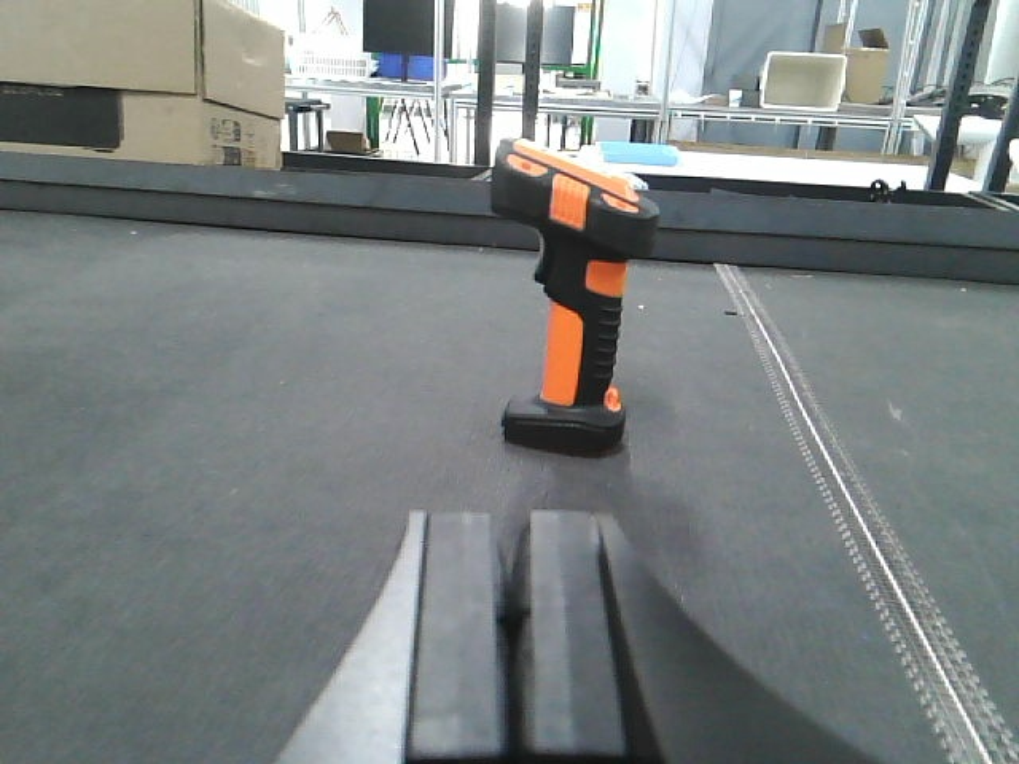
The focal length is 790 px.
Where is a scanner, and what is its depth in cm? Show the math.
Location: (573, 304)
Edges: (533, 445), (581, 158)
Span in pixels = √((581 - 533)² + (445 - 158)²) = 291 px
True span ≈ 17.9 cm
Depth = focal length × true span / span in pixels = 790 × 17.9 / 291 = 48.6 cm
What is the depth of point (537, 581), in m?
0.102
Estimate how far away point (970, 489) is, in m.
0.483
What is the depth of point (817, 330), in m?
0.761
